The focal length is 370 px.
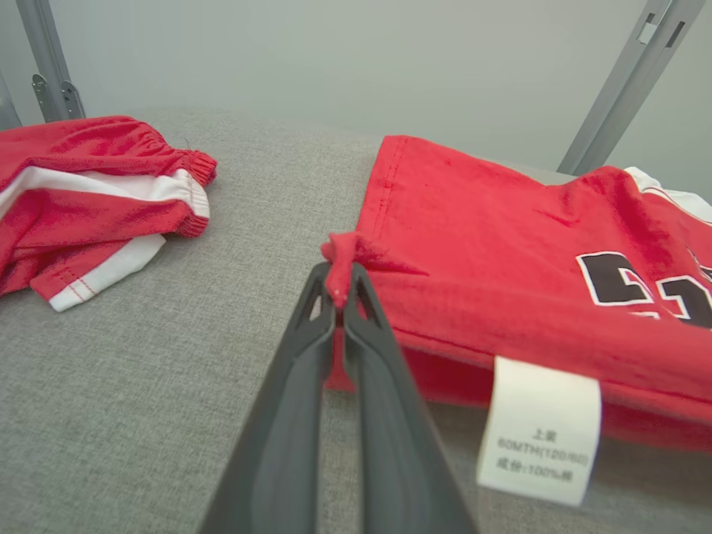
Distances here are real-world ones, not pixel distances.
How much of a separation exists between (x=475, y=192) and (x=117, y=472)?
270 millimetres

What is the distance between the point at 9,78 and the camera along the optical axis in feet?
1.865

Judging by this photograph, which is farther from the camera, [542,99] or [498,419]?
[542,99]

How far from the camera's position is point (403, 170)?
0.896 ft

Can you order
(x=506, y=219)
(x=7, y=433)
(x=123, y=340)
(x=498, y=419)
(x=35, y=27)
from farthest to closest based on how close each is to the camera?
(x=35, y=27)
(x=506, y=219)
(x=123, y=340)
(x=7, y=433)
(x=498, y=419)

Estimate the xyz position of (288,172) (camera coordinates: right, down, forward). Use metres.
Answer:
(-0.052, -0.074, 0.276)

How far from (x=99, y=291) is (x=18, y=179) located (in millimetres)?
64

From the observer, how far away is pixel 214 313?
0.561 ft

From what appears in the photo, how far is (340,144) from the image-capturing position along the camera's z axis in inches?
13.09

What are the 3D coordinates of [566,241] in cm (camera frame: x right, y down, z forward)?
(14.1, -1.8, 25.5)

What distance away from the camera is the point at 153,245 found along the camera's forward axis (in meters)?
0.181

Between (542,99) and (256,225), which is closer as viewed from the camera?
(256,225)

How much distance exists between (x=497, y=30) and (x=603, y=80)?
0.611 ft

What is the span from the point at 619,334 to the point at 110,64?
851mm

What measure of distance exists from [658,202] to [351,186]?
0.726ft

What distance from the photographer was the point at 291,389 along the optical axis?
0.065 metres

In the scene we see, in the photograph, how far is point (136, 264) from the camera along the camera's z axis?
0.176 m

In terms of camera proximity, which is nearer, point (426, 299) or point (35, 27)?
point (426, 299)

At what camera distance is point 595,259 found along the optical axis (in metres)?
0.237

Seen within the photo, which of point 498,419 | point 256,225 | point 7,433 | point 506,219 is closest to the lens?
point 498,419

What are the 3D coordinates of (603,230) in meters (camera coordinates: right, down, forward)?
(0.173, -0.026, 0.265)

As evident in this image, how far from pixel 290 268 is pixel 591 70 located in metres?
0.614

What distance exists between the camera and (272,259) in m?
0.202
